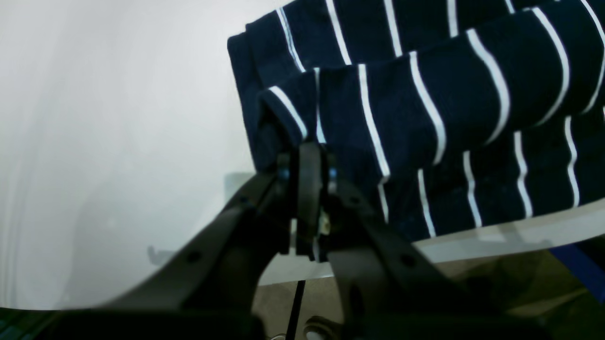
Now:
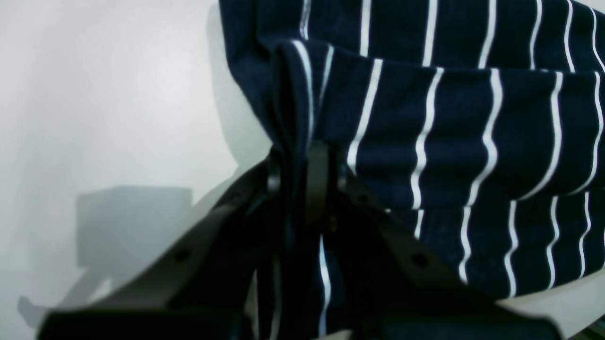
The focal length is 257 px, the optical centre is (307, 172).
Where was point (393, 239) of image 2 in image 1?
on the gripper
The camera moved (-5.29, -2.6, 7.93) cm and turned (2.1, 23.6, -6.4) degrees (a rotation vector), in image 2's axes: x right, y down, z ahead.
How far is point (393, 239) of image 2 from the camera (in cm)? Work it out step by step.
Same point in image 1: it moves with the camera, so can't triangulate
Depth by eye ≈ 6.9 cm
